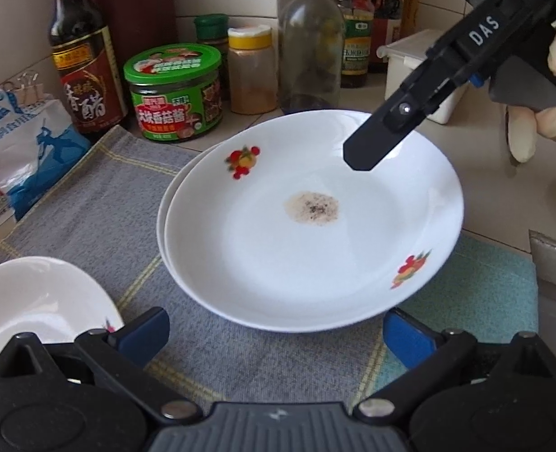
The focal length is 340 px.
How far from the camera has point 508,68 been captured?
145 mm

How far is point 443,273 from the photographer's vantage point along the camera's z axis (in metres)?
0.215

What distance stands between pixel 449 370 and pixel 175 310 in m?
0.167

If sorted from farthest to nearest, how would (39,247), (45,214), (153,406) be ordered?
(45,214) → (39,247) → (153,406)

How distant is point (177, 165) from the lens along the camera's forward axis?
0.991 ft

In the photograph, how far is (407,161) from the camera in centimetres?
21.9

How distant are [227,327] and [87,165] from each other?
9.02 inches

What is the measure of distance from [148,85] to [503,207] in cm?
35.3

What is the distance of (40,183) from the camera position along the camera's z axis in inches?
10.42

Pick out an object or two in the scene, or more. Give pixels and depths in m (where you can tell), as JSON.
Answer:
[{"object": "green-lidded jar", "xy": [173, 95], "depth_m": 0.294}, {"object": "grey cloth", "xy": [101, 207], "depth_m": 0.266}, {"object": "salt bag", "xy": [6, 144], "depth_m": 0.239}, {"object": "white top plate", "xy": [313, 244]}]

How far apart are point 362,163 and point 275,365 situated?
116mm

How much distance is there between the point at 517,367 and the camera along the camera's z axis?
0.070 m

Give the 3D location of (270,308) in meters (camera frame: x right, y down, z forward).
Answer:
(-0.004, 0.043, 0.175)

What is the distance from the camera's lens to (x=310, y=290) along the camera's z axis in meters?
0.192

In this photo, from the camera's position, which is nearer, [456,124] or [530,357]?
[530,357]

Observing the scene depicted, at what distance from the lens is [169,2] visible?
33.8cm

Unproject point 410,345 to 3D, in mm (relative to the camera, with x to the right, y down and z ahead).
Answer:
(48, 43, 110)

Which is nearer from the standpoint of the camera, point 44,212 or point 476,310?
point 476,310
